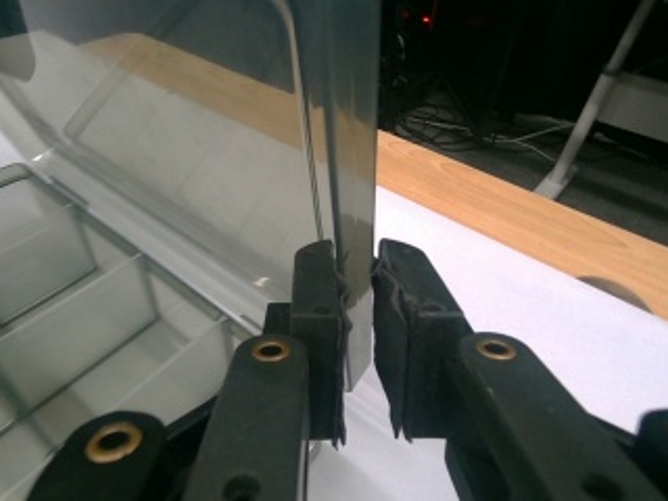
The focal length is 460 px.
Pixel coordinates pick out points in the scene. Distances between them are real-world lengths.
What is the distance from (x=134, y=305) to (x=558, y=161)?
1555mm

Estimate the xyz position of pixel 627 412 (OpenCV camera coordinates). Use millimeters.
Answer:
(125, 69, 198)

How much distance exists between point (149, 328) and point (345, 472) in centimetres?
10.3

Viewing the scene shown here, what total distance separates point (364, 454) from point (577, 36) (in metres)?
1.78

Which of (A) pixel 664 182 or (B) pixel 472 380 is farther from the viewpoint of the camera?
(A) pixel 664 182

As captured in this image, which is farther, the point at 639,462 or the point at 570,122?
the point at 570,122

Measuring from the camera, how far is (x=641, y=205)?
1.52 metres

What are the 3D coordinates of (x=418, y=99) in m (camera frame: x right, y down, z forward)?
(0.344, -0.619, 1.868)

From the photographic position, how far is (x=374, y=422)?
183mm

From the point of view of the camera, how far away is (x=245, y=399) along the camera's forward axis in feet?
0.19

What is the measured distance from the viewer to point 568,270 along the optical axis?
287 millimetres

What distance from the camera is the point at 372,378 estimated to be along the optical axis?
19.6cm

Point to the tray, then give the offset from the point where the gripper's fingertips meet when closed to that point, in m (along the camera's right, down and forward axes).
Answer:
[1,291], offset (-0.145, 0.011, 0.073)

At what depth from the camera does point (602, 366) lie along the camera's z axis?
0.21 m

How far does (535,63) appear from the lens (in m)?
1.67

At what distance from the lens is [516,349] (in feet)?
0.22

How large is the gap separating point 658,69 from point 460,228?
1467mm

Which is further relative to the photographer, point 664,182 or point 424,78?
point 424,78
